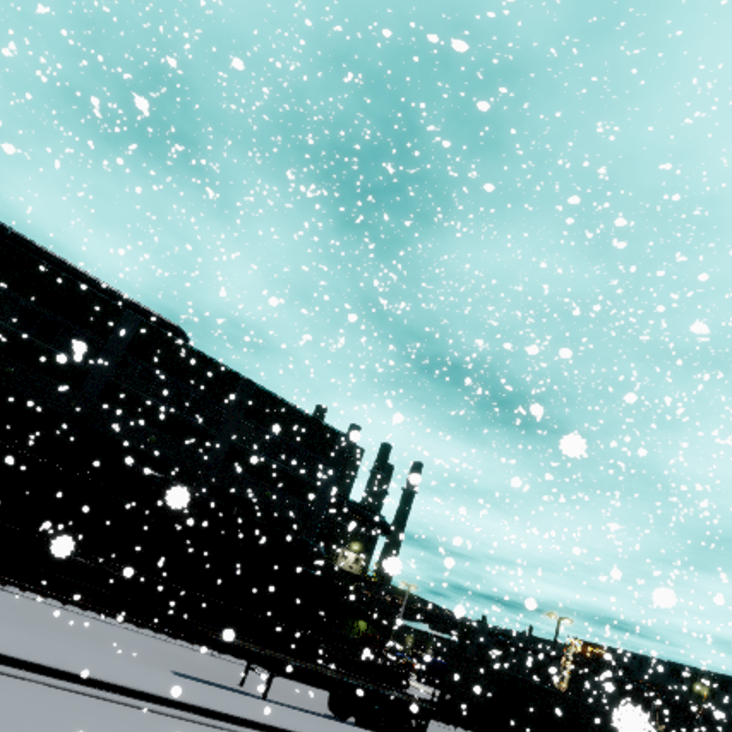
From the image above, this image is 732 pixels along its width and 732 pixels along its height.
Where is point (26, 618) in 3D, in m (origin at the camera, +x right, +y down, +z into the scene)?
(-10.93, 8.17, 16.30)

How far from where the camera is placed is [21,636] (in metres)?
11.9

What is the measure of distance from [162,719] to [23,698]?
9.97ft

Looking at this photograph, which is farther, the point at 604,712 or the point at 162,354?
the point at 162,354

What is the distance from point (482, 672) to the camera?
22.1 meters

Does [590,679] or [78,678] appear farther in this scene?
[590,679]

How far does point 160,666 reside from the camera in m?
17.2

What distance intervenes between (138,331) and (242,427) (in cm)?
854

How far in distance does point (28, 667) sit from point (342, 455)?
28.3 m

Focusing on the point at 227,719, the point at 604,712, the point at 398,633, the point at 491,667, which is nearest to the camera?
the point at 227,719

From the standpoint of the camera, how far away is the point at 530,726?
75.1ft

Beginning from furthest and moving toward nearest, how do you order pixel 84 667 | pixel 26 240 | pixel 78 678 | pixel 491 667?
pixel 26 240, pixel 491 667, pixel 84 667, pixel 78 678

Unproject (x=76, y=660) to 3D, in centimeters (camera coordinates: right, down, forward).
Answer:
(-671, 686, 1167)

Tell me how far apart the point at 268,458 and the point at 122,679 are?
77.0ft

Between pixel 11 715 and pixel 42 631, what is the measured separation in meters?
9.32

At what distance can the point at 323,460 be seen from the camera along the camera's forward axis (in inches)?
1468

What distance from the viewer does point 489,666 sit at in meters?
22.5

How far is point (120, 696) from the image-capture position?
1085 cm

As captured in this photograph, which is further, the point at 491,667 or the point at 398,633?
the point at 398,633

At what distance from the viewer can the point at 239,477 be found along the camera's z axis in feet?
110

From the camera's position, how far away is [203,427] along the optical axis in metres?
33.0

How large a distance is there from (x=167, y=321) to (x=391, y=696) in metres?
24.9

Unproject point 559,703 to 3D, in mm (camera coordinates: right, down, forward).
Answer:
(8798, 15567, 24068)
